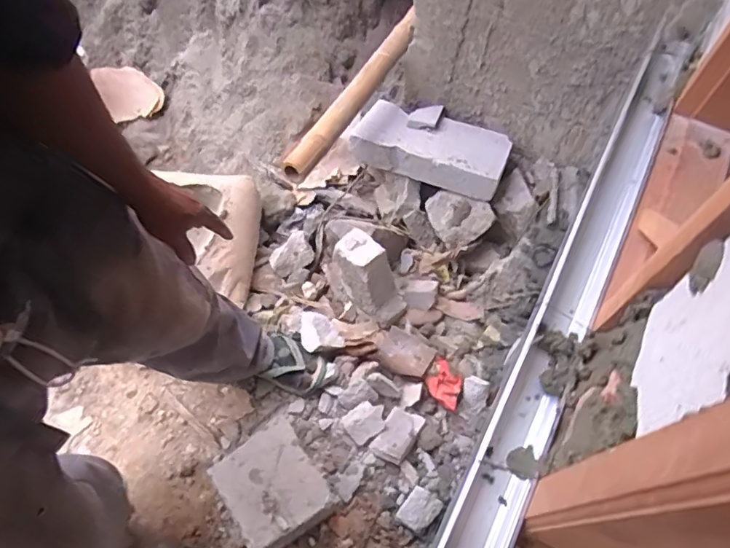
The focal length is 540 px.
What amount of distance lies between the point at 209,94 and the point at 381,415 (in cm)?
102.4

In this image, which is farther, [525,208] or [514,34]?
[525,208]

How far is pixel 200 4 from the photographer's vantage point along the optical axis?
58.72 inches

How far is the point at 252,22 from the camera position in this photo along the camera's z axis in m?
1.397

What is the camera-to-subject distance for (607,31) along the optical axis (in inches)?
40.99

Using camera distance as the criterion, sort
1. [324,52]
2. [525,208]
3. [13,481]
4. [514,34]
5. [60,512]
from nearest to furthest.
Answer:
[13,481], [60,512], [514,34], [525,208], [324,52]

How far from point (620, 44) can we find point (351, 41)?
0.702m

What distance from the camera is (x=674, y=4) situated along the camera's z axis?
3.096 feet

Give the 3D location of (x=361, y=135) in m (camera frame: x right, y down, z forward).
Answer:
(-0.009, -0.344, 1.330)

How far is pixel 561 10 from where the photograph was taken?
1.045 meters

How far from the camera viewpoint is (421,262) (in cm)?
130.7

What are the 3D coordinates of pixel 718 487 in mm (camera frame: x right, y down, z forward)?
(184, 110, 278)

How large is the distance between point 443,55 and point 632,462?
1092 millimetres

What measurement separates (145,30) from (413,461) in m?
1.424

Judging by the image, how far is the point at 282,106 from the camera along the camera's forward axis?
143.1 cm

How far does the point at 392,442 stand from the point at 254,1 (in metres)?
1.121

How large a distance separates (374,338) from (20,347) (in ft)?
2.585

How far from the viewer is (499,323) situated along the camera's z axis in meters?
1.239

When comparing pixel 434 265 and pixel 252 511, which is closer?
pixel 252 511

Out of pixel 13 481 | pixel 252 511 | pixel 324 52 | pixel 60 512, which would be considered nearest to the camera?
pixel 13 481

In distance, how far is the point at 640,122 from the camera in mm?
891

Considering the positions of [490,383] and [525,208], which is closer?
[490,383]

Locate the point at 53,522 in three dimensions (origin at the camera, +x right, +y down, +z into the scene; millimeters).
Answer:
(-357, 284, 614)
